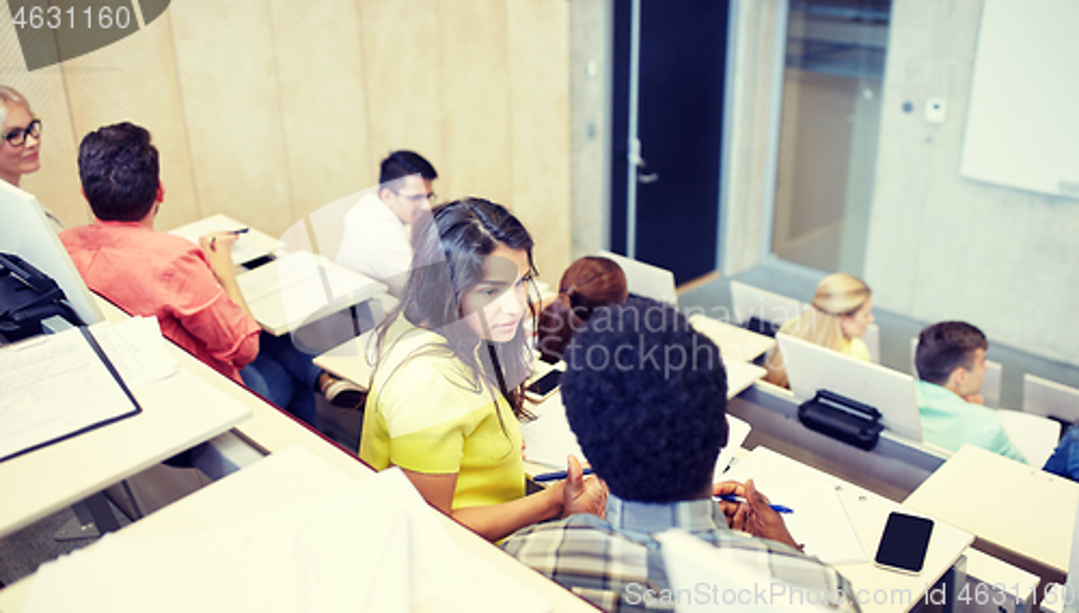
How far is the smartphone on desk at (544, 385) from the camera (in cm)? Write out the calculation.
Endpoints: (529, 394), (563, 372)
Physical span ≈ 11.1 cm
Apparent span = √((563 - 529)² + (394 - 372)²) = 40 px
Focal length ≈ 810 px
Distance = focal length × physical span / apparent span = 810 × 11.1 / 40 = 224.8 cm
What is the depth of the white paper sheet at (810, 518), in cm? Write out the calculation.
Endpoints: (766, 486), (867, 560)
Physical span ≈ 26.3 cm
Apparent span = √((867 - 766)² + (560 - 486)²) = 125 px
Distance = focal length × physical span / apparent span = 810 × 26.3 / 125 = 170.4 cm
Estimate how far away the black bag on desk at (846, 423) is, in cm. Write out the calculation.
Endpoints: (798, 405), (879, 436)
Physical span ≈ 26.2 cm
Apparent span = √((879 - 798)² + (436 - 405)²) = 87 px
Distance = focal length × physical span / apparent span = 810 × 26.2 / 87 = 243.9 cm
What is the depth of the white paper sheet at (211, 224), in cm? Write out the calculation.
Endpoints: (169, 230), (279, 243)
Physical span ≈ 40.9 cm
Apparent span = √((279 - 169)² + (243 - 230)²) = 111 px
Distance = focal length × physical span / apparent span = 810 × 40.9 / 111 = 298.5 cm
